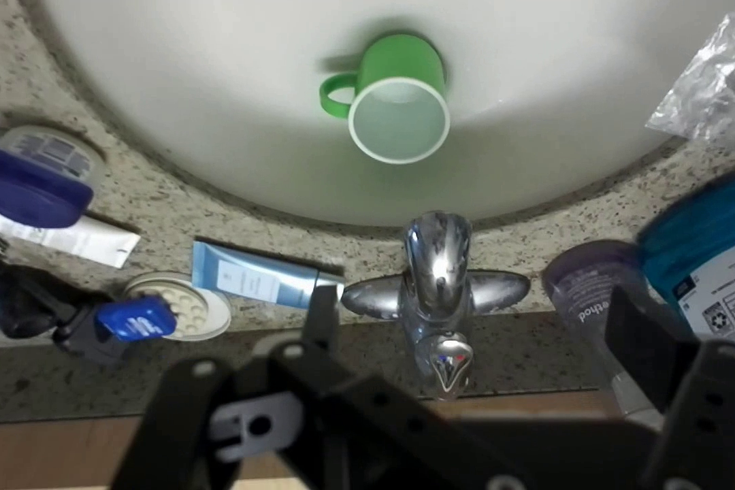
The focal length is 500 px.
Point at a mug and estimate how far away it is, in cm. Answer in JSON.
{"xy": [401, 65], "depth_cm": 36.4}
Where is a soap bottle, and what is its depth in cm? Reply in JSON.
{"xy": [596, 289], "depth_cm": 36.9}
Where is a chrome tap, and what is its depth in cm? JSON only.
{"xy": [439, 265], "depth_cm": 29.8}
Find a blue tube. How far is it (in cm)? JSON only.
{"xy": [254, 276], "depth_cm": 38.7}
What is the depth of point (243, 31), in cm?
38.1
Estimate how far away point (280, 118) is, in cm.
42.1
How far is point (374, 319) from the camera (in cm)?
46.0
